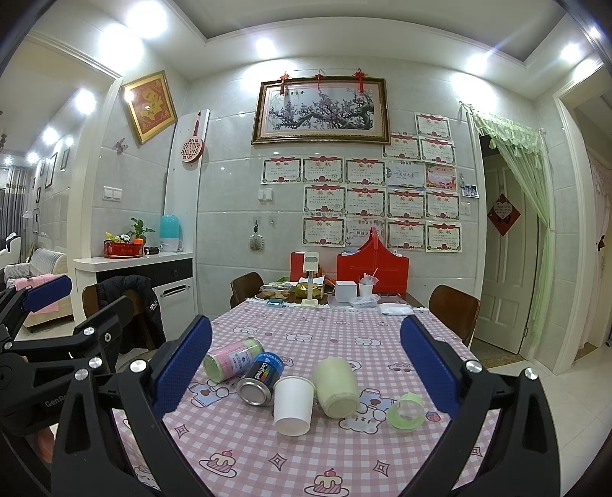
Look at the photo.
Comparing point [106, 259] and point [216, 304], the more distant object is point [216, 304].
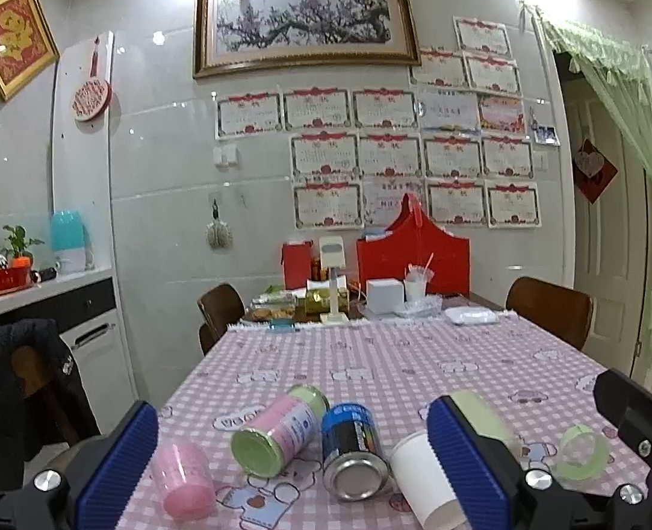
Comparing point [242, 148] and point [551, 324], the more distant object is point [242, 148].
